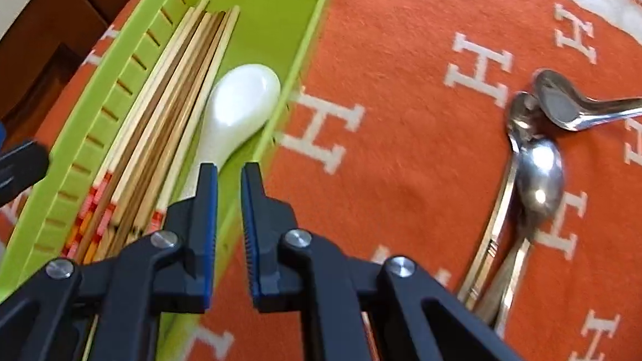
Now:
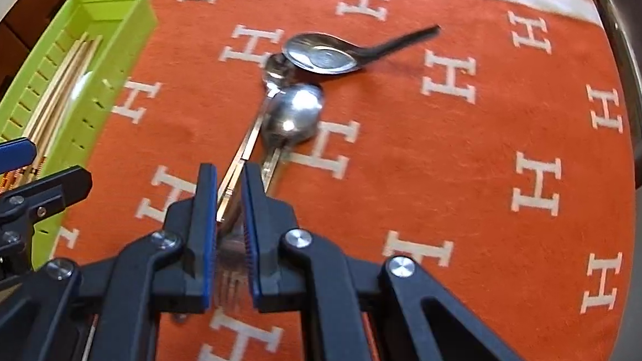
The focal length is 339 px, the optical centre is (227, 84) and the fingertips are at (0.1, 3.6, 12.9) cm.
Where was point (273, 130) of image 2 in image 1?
[530, 204]
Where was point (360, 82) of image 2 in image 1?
[587, 143]
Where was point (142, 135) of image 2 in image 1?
[345, 194]
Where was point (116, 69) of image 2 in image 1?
[296, 73]
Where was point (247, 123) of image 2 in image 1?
[494, 190]
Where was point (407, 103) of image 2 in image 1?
[616, 174]
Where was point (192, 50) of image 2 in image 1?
[400, 59]
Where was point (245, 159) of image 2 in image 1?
[494, 240]
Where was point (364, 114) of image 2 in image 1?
[591, 184]
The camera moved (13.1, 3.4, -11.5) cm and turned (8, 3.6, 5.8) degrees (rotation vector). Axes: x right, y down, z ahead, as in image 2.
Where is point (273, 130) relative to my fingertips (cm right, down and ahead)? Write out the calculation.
Match in image 1: (530, 204)
Lens distortion: too large to triangulate
Depth by eye: about 23.6 cm
Right of the camera = (x - centre x) * depth / focal length = (273 - 227) * 23.6 / 339 = 3.2 cm
Down from the camera = (y - centre y) * depth / focal length = (130 - 84) * 23.6 / 339 = 3.2 cm
From the fingertips = (right, down, depth) - fingertips = (3.2, 3.2, 23.6) - (0.1, 3.6, 12.9) = (3.1, -0.4, 10.7) cm
If I closed now, would that point be between the fingertips? no
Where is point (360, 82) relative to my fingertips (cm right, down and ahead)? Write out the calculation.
Match in image 1: (587, 143)
Lens distortion: too large to triangulate
Depth by eye: about 24.8 cm
Right of the camera: about 10.3 cm
Down from the camera: about -0.2 cm
From the fingertips = (right, down, depth) - fingertips = (10.3, -0.2, 24.8) - (0.1, 3.6, 12.9) = (10.2, -3.8, 11.9) cm
If I closed now, would that point be between the fingertips? no
